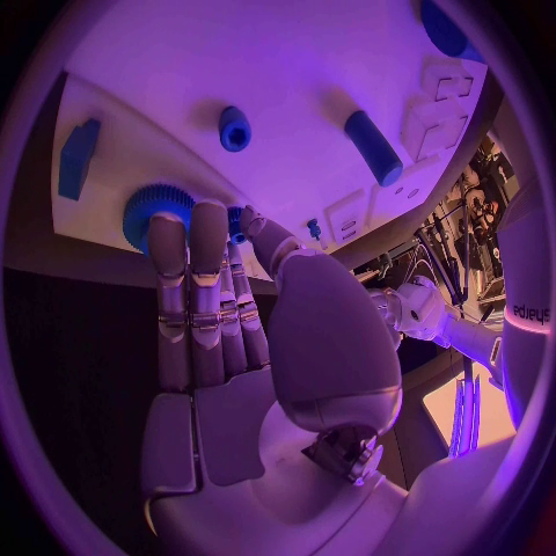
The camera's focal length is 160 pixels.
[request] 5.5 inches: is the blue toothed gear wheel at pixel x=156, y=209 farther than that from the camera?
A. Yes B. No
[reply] B. No
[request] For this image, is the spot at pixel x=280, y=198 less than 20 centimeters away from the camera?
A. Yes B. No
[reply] A. Yes
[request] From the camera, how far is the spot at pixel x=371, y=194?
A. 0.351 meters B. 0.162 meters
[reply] B. 0.162 meters
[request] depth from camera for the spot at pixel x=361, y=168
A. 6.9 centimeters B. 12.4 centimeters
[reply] B. 12.4 centimeters
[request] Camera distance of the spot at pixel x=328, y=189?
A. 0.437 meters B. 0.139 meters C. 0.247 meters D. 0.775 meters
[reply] B. 0.139 meters
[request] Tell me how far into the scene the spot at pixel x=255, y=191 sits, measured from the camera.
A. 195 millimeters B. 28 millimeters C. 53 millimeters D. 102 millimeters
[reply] D. 102 millimeters
